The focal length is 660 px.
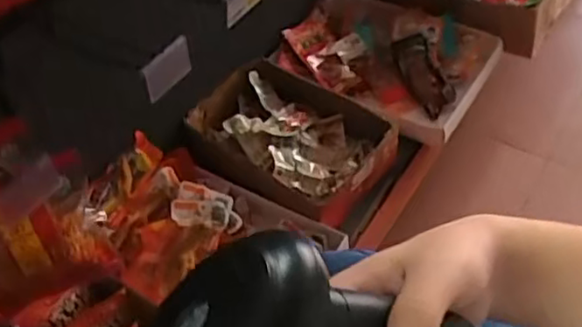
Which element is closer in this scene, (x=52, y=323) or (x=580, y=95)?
(x=52, y=323)

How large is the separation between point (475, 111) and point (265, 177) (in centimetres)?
52.7

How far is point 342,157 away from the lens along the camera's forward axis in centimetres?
106.3

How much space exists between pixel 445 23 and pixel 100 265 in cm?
79.7

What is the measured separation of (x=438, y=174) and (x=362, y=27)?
318mm

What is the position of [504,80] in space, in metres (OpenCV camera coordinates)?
(0.436, -0.171, 1.349)

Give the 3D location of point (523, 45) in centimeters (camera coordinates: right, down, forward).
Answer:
(42.6, -21.7, 121.0)

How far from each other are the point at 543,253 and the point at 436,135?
0.794m

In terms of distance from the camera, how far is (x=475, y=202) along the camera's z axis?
51.47 inches

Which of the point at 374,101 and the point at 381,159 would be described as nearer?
the point at 381,159

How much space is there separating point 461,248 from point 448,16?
3.382 ft

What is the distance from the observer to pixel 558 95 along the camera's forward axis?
1.385 meters

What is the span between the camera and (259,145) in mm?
1023

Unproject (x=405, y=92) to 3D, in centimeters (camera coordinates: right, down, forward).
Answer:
(20.9, -13.0, 120.2)

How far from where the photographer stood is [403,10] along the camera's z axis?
1.248 m

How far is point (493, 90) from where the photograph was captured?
1332mm

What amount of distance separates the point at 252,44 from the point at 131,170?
1.493 ft

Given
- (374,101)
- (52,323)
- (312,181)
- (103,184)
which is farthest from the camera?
(374,101)

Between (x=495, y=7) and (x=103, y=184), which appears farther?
(x=495, y=7)

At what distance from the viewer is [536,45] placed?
4.023 ft

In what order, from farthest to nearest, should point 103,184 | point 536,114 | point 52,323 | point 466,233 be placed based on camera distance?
point 536,114 > point 103,184 > point 52,323 > point 466,233

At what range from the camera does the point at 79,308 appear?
2.760 feet

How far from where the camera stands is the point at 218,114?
3.699ft
